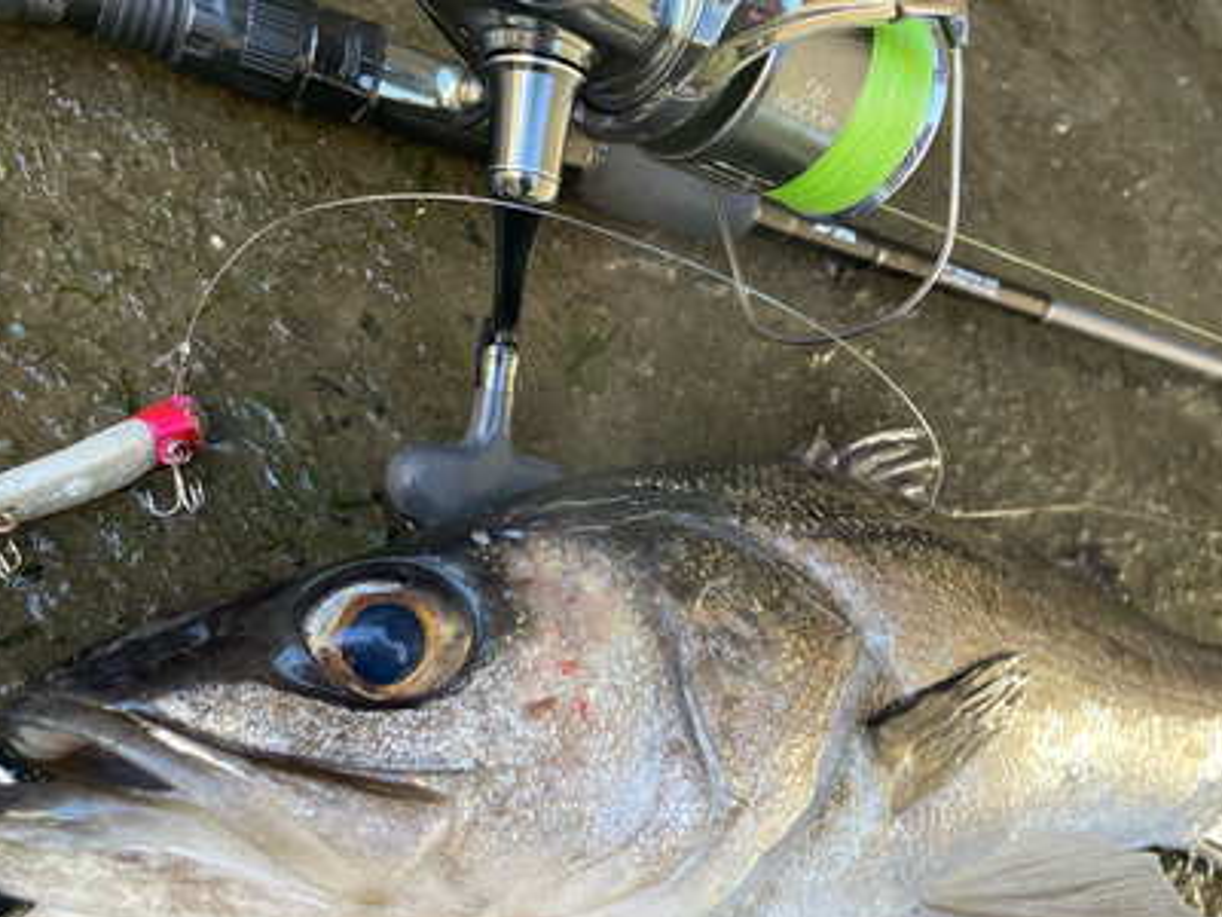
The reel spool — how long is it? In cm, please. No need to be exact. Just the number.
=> 6
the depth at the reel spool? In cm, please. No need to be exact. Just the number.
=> 29
